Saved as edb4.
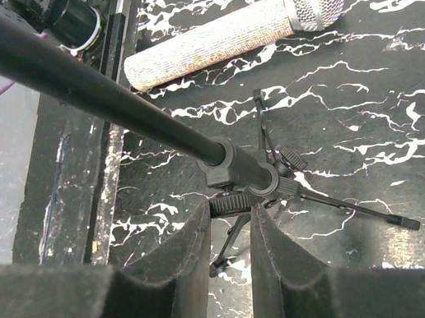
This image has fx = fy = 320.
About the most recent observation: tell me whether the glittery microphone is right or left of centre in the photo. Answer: right
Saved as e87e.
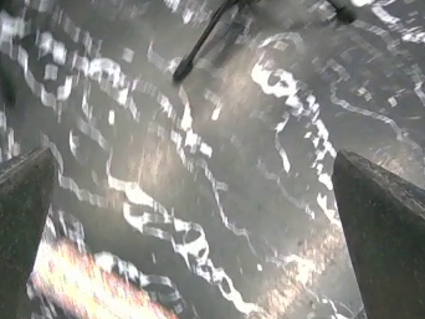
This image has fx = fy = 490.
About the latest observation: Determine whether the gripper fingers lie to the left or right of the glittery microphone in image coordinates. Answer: right
